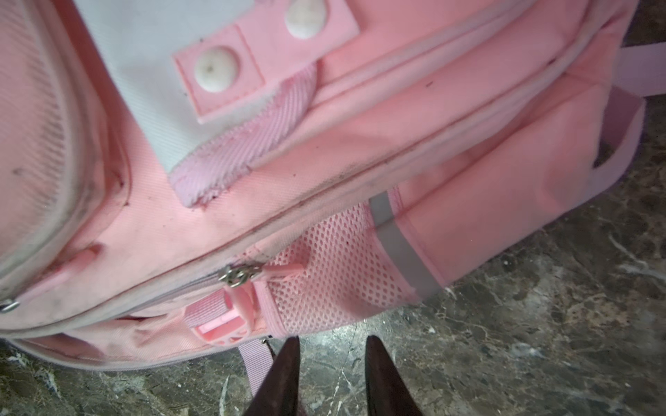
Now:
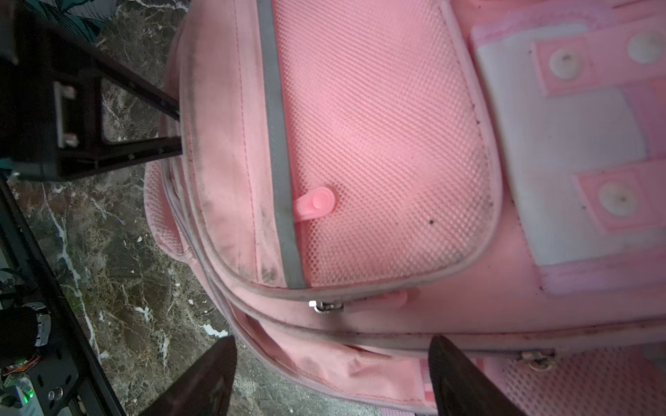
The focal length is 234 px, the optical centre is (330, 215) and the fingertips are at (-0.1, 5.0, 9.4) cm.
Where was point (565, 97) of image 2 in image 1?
out of view
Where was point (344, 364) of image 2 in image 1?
[128, 338]
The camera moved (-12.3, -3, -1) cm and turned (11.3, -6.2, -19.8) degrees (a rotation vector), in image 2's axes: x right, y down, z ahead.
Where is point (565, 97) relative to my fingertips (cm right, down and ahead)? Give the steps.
In image 1: out of view, so can't triangulate
Depth by eye: about 9.4 cm
Right of the camera: about 9.4 cm
Down from the camera: about -4.5 cm
From the fingertips = (right, down, depth) - fingertips = (9.4, -4.5, 9.4) - (-0.1, 5.0, 9.4) = (9.5, -9.5, 0.0) cm
Is that point where the fingertips would close? no
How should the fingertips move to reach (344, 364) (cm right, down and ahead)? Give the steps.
In image 1: (128, 338)
Lens distortion: small
Without the rotation = (128, 338) rotated by (-11.3, 6.2, 19.8) degrees = (116, 311)
Parallax in x = 116 - 344 = -228 px
Pixels from centre = 116 - 330 = -214 px
Depth = (focal length * move right - pixels from centre * move ahead) / parallax = (234 * (-12.3) - (-214) * (-1)) / (-228) = (-2878.2 - 214) / (-228) = -3092.2 / (-228) = 13.6 cm
Right of the camera: about 0.9 cm
Down from the camera: about 8.1 cm
From the fingertips = (right, down, depth) - fingertips = (0.9, 8.1, 13.6) - (-0.1, 5.0, 9.4) = (1.0, 3.1, 4.2) cm
Is that point where the fingertips would close? no
